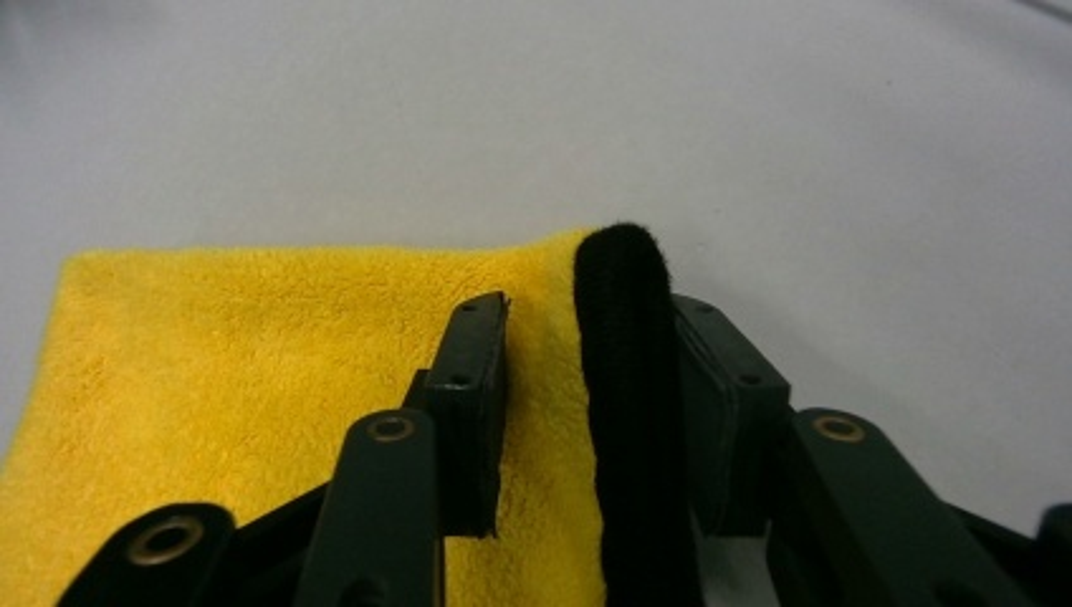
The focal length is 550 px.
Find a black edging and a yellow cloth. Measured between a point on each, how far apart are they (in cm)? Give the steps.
Black edging: at (623, 302), depth ≈ 8.1 cm
Yellow cloth: at (226, 350), depth ≈ 12.1 cm
Offset in the image plane ≈ 8.2 cm
Depth offset = 12.1 - 8.1 = 4.0 cm
Straight-line distance = √(offset in the image plane² + depth offset²) = √(8.2² + 4.0²) = 9.1 cm
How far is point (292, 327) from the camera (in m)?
0.117
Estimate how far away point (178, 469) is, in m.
0.113
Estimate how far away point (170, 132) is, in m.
0.182
